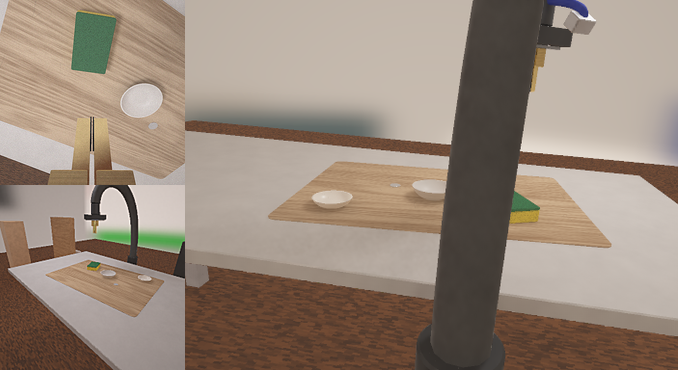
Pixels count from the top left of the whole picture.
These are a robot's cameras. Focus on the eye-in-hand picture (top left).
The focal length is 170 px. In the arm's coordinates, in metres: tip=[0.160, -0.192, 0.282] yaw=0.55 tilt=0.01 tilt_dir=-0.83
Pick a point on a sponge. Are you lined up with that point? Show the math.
Sponge: at (92, 41)
Where the gripper would land: (92, 44)
Offset right in the image ≈ 0.000 m
Offset up in the image ≈ 0.006 m
Image right, in the arm's axes = (cos(yaw), sin(yaw)) = (cos(0.55), sin(0.55)) = (0.853, 0.523)
Image up, in the arm's axes = (-sin(yaw), cos(yaw)) = (-0.523, 0.853)
Move = offset right · image right + offset up · image up = 0.000 · (0.853, 0.523) + 0.006 · (-0.523, 0.853) = (-0.003, 0.005) m
Goal = tip + move = (0.160, -0.192) + (-0.003, 0.005) = (0.157, -0.187) m
Length of the move = √((-0.003)² + 0.005²) = 0.006 m
Lined up (within 0.02 m)? 0.006 < 0.02, so yes
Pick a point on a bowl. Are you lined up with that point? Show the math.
Bowl: at (141, 100)
Where the gripper would land: (92, 44)
Offset right in the image ≈ 0.123 m
Offset up in the image ≈ -0.147 m
Image right, in the arm's axes = (cos(yaw), sin(yaw)) = (cos(0.55), sin(0.55)) = (0.853, 0.523)
Image up, in the arm's axes = (-sin(yaw), cos(yaw)) = (-0.523, 0.853)
Move = offset right · image right + offset up · image up = 0.123 · (0.853, 0.523) + (-0.147) · (-0.523, 0.853) = (0.182, -0.061) m
Goal = tip + move = (0.160, -0.192) + (0.182, -0.061) = (0.342, -0.253) m
Length of the move = √(0.182² + (-0.061)²) = 0.192 m
Lined up (within 0.02 m)? 0.192 ≥ 0.02, so no
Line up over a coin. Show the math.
Coin: at (153, 125)
Where the gripper would land: (92, 44)
Offset right in the image ≈ 0.170 m
Offset up in the image ≈ -0.234 m
Image right, in the arm's axes = (cos(yaw), sin(yaw)) = (cos(0.55), sin(0.55)) = (0.853, 0.523)
Image up, in the arm's axes = (-sin(yaw), cos(yaw)) = (-0.523, 0.853)
Move = offset right · image right + offset up · image up = 0.170 · (0.853, 0.523) + (-0.234) · (-0.523, 0.853) = (0.267, -0.111) m
Goal = tip + move = (0.160, -0.192) + (0.267, -0.111) = (0.427, -0.303) m
Length of the move = √(0.267² + (-0.111)²) = 0.289 m
Lined up before the move (within 0.02 m)? 0.289 ≥ 0.02, so no
